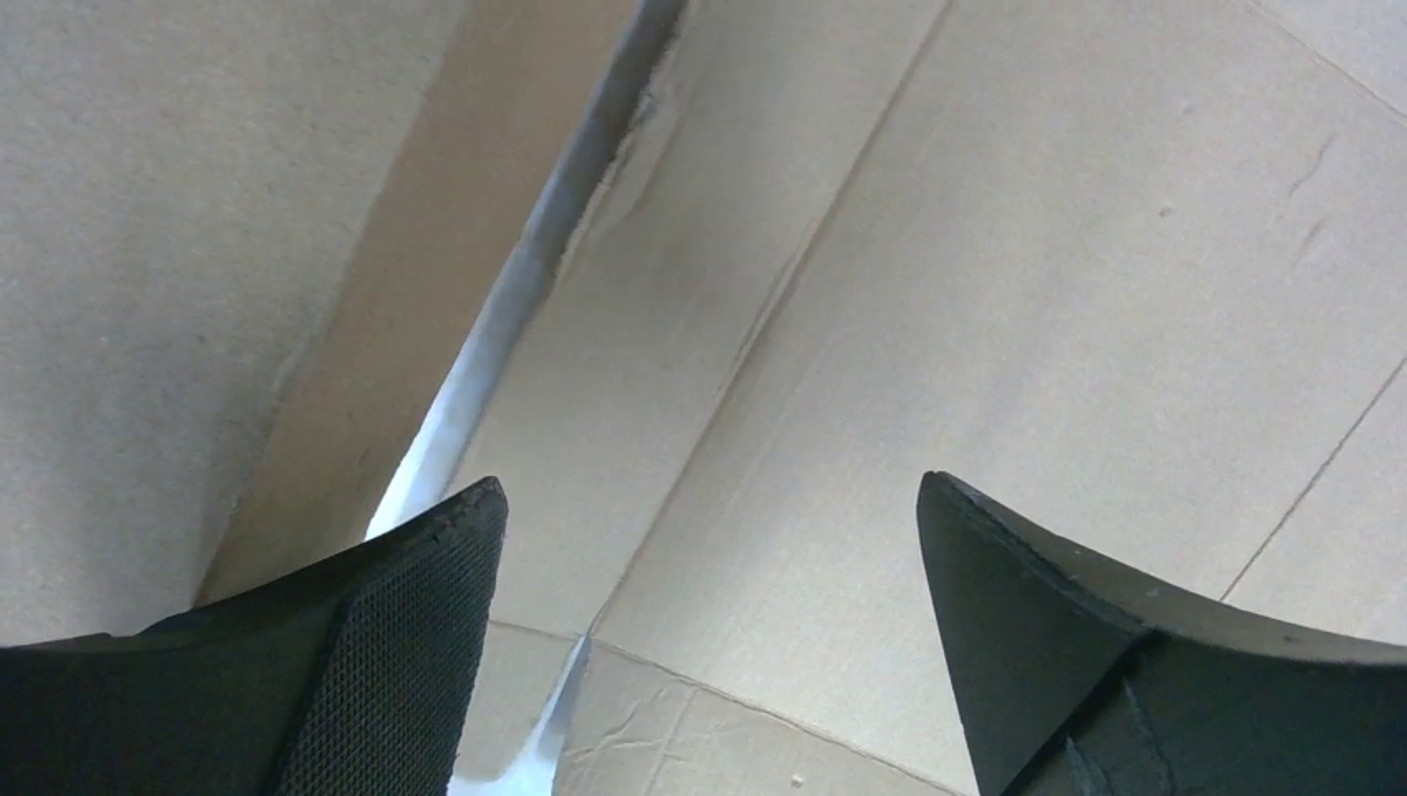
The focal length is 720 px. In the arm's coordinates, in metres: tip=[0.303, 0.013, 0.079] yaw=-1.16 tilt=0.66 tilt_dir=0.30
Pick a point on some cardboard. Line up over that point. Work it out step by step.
Cardboard: pixel (1057, 297)
Going straight down, the gripper lands at: (696, 416)
Offset right in the image ≈ 0.107 m
Offset up in the image ≈ 0.035 m
Image right, in the arm's axes = (cos(yaw), sin(yaw)) = (cos(-1.16), sin(-1.16)) = (0.399, -0.917)
Image up, in the arm's axes = (-sin(yaw), cos(yaw)) = (0.917, 0.399)
Move = offset right * image right + offset up * image up = 0.107 * (0.399, -0.917) + 0.035 * (0.917, 0.399) = (0.075, -0.084) m
Goal = tip + move = (0.303, 0.013) + (0.075, -0.084) = (0.378, -0.071) m
Length of the move = sqrt(0.075^2 + (-0.084)^2) = 0.113 m
Lined up to begin with (within 0.02 m)? 0.113 >= 0.02, so no
